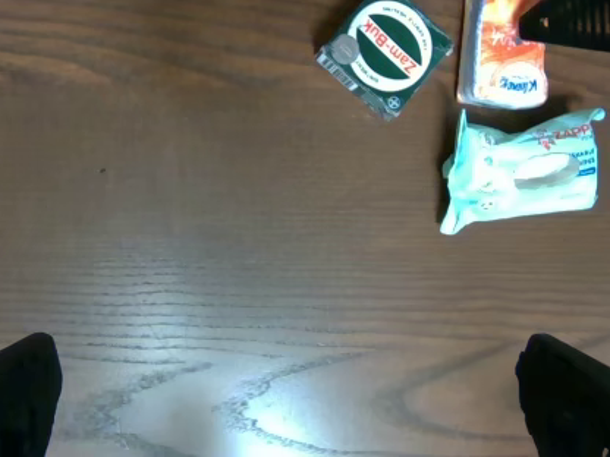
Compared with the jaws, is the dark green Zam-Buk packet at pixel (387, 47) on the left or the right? right
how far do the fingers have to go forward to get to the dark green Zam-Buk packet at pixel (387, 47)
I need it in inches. about 9.3 inches
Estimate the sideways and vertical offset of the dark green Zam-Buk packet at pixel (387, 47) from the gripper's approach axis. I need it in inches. right: 2.5 inches, up: 0.9 inches
